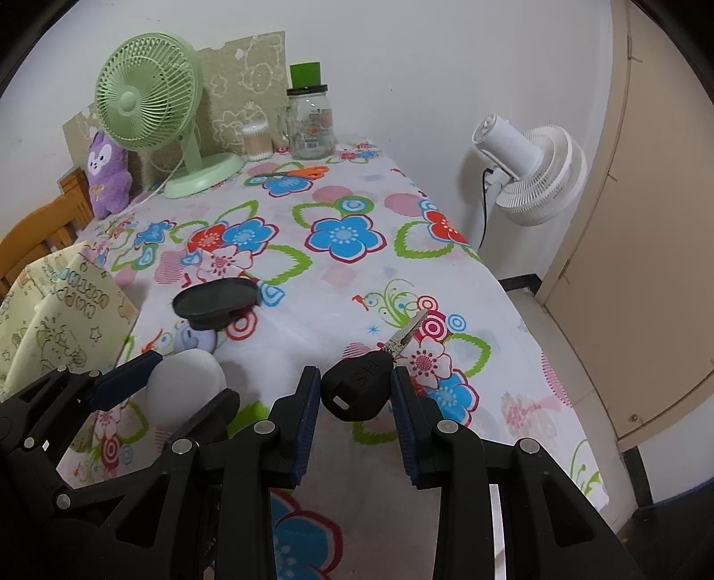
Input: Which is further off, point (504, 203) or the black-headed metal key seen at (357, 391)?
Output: point (504, 203)
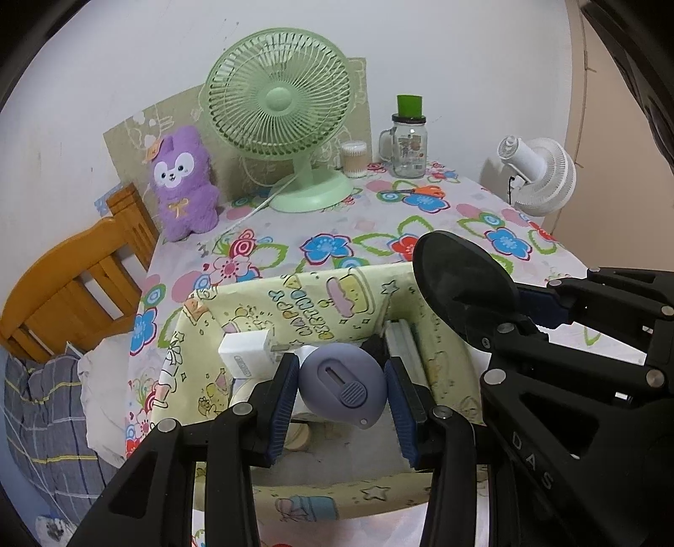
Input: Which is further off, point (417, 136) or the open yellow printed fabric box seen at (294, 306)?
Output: point (417, 136)
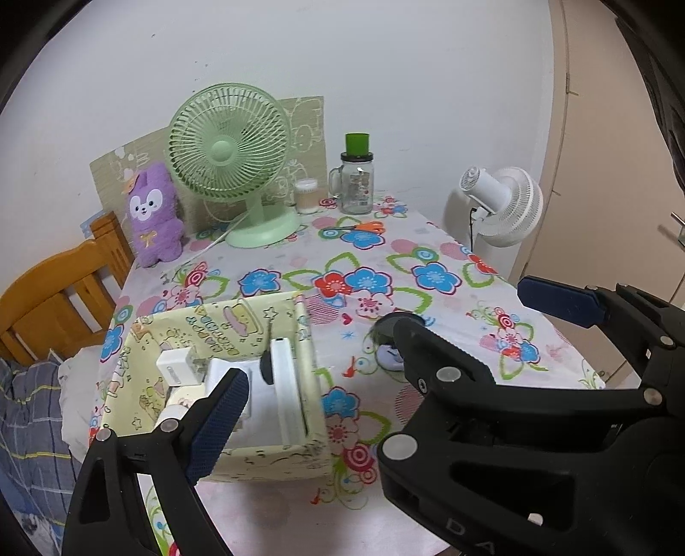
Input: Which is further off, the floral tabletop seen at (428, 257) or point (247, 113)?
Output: the floral tabletop seen at (428, 257)
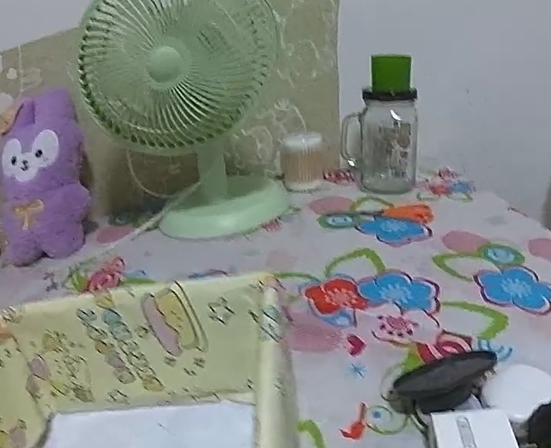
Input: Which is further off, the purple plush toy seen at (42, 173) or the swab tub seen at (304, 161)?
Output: the swab tub
